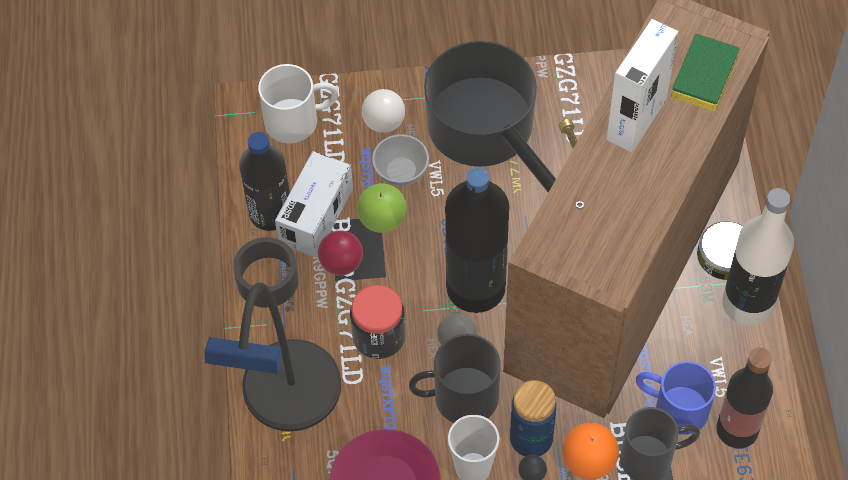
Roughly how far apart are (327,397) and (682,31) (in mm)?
715

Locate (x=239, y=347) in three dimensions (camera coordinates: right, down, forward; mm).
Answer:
(-223, 130, 2266)

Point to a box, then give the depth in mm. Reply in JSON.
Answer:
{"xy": [314, 203], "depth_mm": 2761}

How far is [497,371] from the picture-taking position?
2.581 meters

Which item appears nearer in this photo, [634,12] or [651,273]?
[651,273]

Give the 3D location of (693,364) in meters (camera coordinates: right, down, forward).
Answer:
(0.375, 0.173, 2.611)

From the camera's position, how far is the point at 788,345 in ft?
8.899

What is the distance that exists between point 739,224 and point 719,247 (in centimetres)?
5.2

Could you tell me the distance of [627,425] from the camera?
2.551 m

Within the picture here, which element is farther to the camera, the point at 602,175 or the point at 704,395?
the point at 704,395

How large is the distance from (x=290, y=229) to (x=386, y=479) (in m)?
0.402

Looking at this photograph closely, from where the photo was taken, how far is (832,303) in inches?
127.80

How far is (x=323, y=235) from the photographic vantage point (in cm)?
278.7

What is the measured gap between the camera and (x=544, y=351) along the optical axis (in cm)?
257.7

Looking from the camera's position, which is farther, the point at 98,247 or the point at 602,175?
the point at 98,247

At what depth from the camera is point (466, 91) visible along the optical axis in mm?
2933

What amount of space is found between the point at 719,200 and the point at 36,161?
1.420 meters

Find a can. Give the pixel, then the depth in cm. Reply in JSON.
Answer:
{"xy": [718, 248], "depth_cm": 275.3}

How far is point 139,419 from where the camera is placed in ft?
10.930
